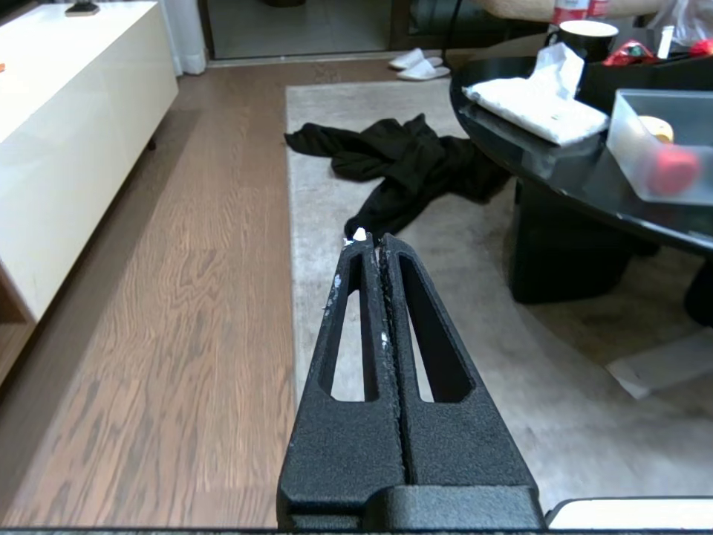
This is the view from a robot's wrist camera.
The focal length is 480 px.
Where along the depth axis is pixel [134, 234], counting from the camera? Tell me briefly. Looks like 1.24 meters.
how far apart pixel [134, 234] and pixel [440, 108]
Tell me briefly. Around 1.19 meters.
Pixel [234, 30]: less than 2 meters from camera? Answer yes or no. no
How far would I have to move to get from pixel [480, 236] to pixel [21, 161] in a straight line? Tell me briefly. Approximately 1.00 meters.
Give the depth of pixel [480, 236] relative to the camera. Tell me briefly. Roughly 1.23 meters from the viewpoint.
